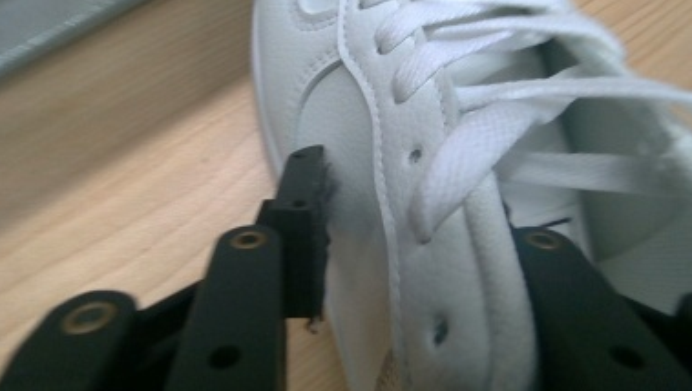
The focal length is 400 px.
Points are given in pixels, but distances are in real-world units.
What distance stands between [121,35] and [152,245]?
0.088m

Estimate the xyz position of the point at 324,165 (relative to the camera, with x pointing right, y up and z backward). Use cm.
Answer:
(-0.5, 0.7, -9.2)

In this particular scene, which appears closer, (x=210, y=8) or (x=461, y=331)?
(x=461, y=331)

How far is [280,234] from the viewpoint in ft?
0.258

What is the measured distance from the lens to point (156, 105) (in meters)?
0.159

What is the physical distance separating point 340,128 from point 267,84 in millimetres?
46

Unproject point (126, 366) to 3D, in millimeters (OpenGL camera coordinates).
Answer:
(-32, -25, -59)

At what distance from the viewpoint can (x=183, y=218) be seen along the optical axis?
0.152 metres

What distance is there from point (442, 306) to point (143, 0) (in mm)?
176

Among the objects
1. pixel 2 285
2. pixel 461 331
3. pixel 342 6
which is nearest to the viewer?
pixel 461 331

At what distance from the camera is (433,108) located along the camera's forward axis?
0.233ft

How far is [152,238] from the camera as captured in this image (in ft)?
0.492

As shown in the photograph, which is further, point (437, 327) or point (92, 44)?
point (92, 44)

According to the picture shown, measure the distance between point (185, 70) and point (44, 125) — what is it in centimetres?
5.7

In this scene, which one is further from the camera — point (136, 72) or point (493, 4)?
point (136, 72)

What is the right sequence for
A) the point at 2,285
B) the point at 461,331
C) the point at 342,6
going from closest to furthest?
the point at 461,331, the point at 342,6, the point at 2,285

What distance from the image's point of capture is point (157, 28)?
0.539ft

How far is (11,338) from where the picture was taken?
14.0 centimetres

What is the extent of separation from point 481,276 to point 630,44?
18.6cm

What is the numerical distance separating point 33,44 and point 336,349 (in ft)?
0.549

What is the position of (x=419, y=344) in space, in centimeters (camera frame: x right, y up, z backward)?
(1.2, -2.4, -6.3)

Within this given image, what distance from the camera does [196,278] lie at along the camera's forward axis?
14.9 centimetres

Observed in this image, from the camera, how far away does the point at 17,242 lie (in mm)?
146
